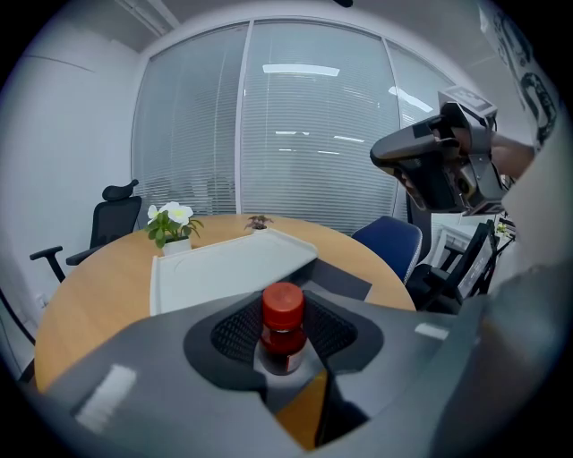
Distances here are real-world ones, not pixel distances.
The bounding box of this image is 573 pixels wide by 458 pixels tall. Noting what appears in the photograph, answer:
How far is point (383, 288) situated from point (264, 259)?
0.255 meters

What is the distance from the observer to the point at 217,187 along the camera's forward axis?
0.831 m

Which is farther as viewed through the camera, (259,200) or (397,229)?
(259,200)

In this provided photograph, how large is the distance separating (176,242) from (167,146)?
100.1 centimetres

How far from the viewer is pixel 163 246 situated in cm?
22.6

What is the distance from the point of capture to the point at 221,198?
854 mm

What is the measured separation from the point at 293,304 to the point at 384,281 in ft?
0.956

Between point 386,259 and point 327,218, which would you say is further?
point 327,218

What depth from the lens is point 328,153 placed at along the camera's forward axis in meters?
0.750

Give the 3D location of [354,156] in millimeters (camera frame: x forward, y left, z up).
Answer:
(747, -458, 453)

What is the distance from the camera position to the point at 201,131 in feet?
2.321

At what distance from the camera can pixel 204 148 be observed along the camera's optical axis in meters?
0.747

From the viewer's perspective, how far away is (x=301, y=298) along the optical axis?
0.089 metres

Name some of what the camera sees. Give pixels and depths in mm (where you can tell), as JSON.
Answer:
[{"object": "white lid", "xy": [225, 269], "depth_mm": 175}, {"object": "black office chair", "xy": [112, 216]}, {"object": "bottle", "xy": [284, 318], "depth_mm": 79}]

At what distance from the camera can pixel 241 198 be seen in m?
0.836

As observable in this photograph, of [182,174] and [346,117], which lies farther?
[182,174]

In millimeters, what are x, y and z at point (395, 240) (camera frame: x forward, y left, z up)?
(520, -519, -59)

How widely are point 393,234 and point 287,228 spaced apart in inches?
20.36
